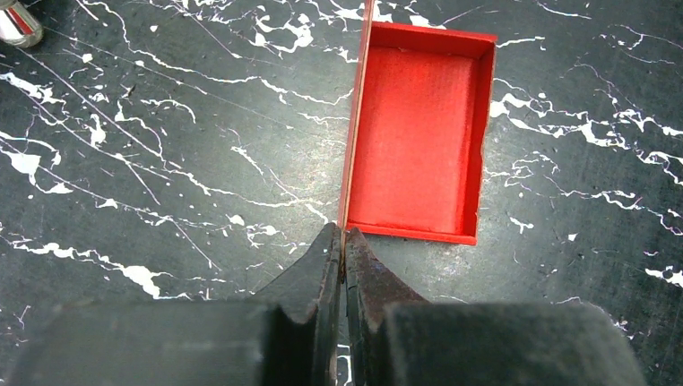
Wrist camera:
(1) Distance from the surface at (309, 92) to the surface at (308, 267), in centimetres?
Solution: 18.3 centimetres
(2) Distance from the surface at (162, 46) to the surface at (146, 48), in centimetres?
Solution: 1.1 centimetres
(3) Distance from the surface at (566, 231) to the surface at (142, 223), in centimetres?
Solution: 27.5 centimetres
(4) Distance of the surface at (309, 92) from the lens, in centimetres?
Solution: 26.2 centimetres
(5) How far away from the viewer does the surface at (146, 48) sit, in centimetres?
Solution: 26.5 centimetres
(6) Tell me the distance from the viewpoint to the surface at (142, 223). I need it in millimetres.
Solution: 249 millimetres
